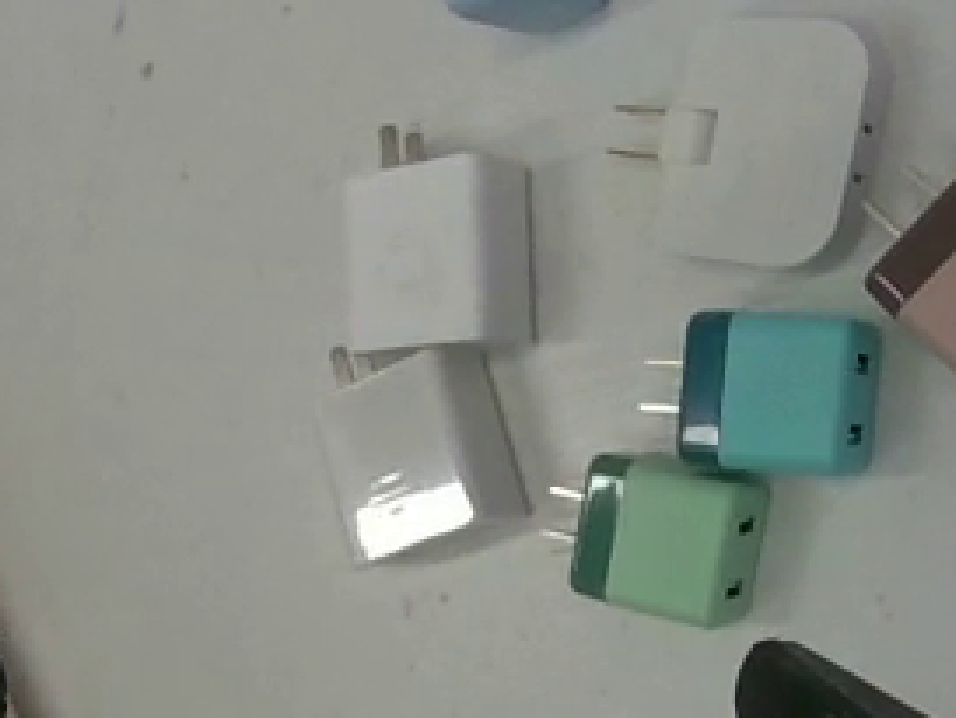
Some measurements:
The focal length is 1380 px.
**What's the grasp width for the teal plug at [779, 387], in millimetres? Roughly is fine. Digits only.**
49

**What distance is the white plug at [761, 141] from the camera at, in millimetres? Roughly is fine. Digits only.**
360

